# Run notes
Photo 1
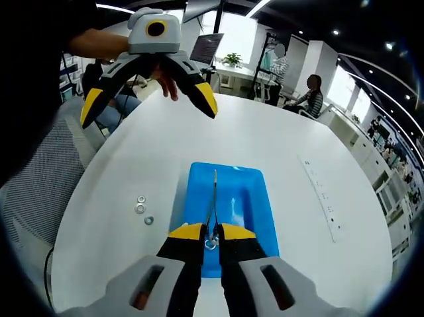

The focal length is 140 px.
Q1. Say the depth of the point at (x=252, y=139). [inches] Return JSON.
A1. {"result_in": 16}

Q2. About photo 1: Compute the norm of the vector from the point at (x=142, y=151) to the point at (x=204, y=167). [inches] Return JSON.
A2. {"result_in": 7}

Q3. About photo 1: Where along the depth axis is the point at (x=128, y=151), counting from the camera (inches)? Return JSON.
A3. {"result_in": 11}

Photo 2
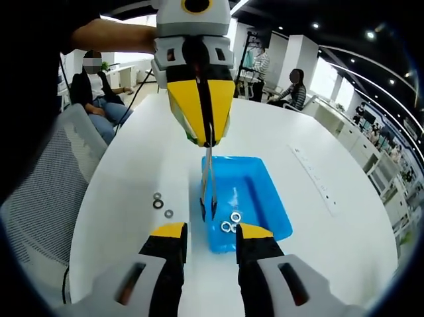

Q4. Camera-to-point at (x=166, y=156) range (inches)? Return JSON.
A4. {"result_in": 13}

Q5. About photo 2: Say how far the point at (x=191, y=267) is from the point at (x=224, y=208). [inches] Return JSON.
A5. {"result_in": 5}

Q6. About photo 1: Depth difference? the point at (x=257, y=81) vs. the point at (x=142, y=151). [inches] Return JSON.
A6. {"result_in": 58}

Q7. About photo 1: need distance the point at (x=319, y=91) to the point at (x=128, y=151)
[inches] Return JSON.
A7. {"result_in": 88}

